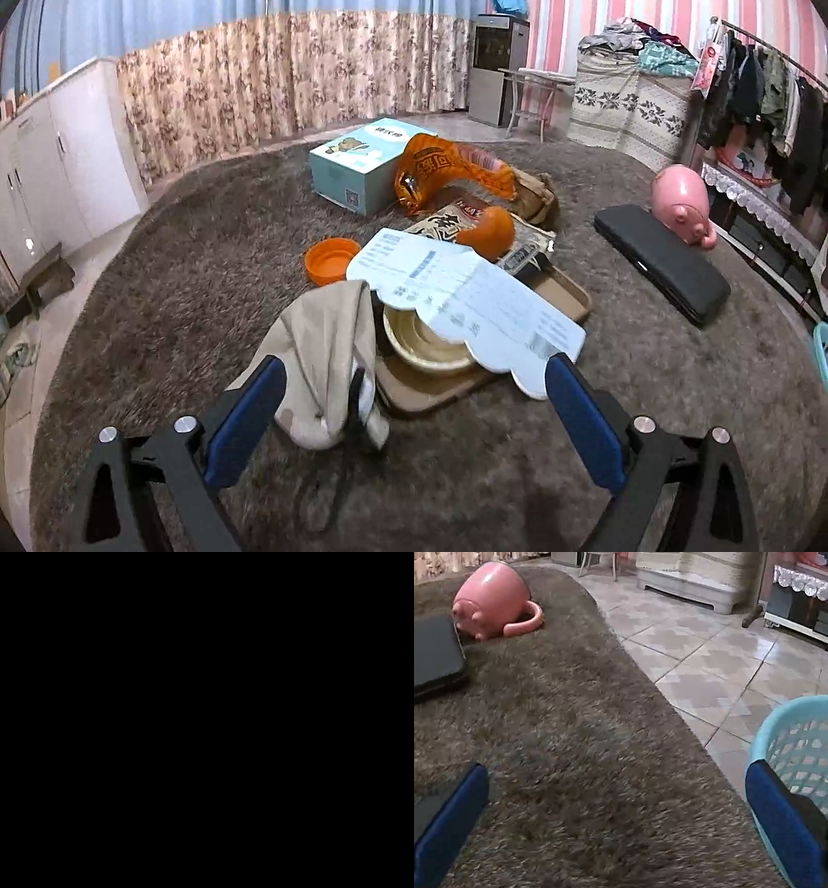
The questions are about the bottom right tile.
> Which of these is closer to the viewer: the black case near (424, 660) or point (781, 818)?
Point (781, 818), I think.
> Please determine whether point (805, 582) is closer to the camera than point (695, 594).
yes
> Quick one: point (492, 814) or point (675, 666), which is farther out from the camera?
Point (675, 666) is deeper.
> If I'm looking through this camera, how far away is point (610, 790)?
177 millimeters.
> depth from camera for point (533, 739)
I'd say 203 millimeters.
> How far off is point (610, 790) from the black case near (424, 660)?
Approximately 208 millimeters.
